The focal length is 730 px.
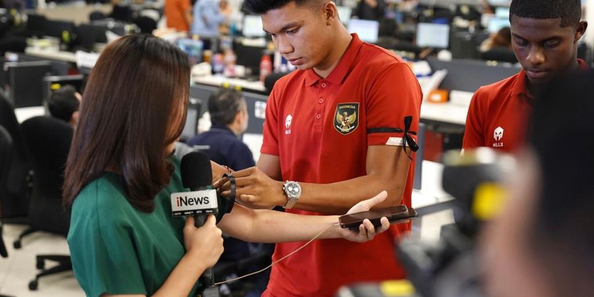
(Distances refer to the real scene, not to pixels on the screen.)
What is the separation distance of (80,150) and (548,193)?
1224 millimetres

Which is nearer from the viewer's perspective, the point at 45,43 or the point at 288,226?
the point at 288,226

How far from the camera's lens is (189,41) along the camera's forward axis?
320 inches

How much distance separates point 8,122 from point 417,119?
12.4ft

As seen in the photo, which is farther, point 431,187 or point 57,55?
point 57,55

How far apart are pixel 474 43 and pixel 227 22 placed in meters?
3.57

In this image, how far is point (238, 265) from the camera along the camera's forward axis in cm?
421

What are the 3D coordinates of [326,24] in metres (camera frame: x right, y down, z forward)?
(0.08, -0.33, 1.94)

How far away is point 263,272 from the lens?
13.7 ft

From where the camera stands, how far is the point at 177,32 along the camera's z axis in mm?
9477

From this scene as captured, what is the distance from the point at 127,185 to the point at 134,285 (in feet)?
0.65

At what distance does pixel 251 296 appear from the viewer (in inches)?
153

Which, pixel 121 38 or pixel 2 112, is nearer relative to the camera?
pixel 121 38

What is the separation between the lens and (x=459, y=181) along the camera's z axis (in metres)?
0.51

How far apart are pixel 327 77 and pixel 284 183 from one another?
0.33 metres

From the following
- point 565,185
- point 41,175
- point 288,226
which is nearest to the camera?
point 565,185

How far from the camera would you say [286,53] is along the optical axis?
76.2 inches

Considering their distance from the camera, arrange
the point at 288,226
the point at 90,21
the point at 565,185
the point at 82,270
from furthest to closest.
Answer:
the point at 90,21 → the point at 288,226 → the point at 82,270 → the point at 565,185

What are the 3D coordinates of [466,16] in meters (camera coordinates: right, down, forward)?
(3.35, -2.60, 14.45)

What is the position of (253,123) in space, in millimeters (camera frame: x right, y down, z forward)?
(-315, -182, 5242)

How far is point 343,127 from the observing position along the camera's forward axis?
1.90 metres

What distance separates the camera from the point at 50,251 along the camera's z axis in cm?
527

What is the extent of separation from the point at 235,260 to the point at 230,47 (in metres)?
4.78
